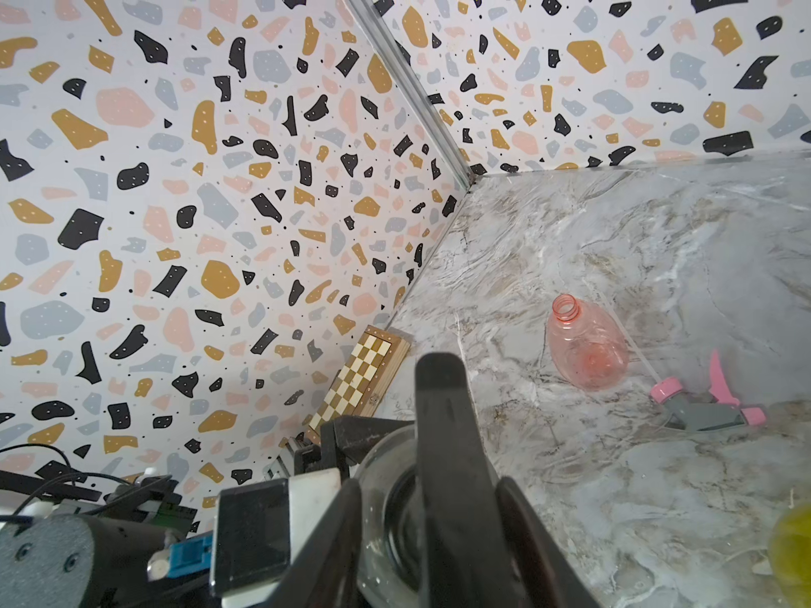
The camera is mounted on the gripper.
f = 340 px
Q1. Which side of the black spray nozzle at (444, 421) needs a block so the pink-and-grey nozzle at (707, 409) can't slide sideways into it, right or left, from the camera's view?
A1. right

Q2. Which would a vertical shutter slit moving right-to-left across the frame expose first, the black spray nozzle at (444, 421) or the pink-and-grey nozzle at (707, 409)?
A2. the pink-and-grey nozzle

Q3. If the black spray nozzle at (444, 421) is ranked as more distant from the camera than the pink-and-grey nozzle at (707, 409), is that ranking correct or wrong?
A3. wrong

